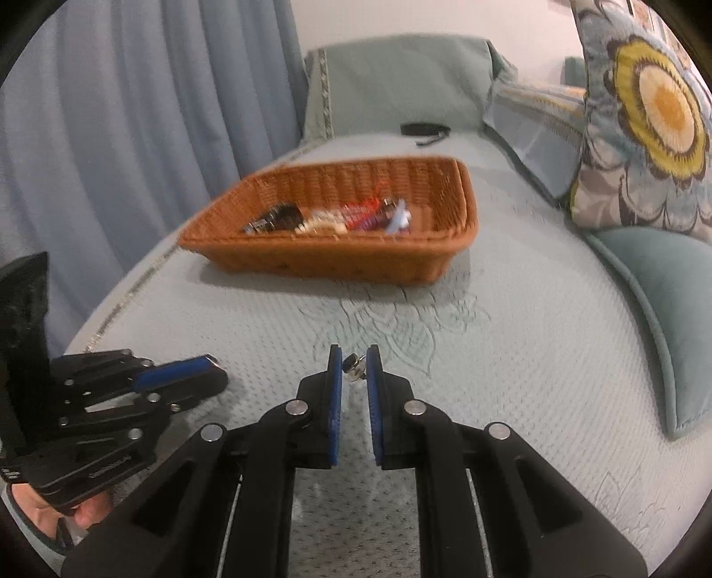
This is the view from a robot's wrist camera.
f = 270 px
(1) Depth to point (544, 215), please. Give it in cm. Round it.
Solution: 31 centimeters
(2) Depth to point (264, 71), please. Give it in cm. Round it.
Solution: 78 centimeters
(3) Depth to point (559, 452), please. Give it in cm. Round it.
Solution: 11 centimeters
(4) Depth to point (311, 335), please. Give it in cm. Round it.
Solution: 20 centimeters
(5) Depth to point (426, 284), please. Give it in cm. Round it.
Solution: 22 centimeters
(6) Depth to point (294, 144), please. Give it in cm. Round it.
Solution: 105 centimeters
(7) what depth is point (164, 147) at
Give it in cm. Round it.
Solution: 51 centimeters
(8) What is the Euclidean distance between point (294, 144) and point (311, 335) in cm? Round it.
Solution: 110 centimeters
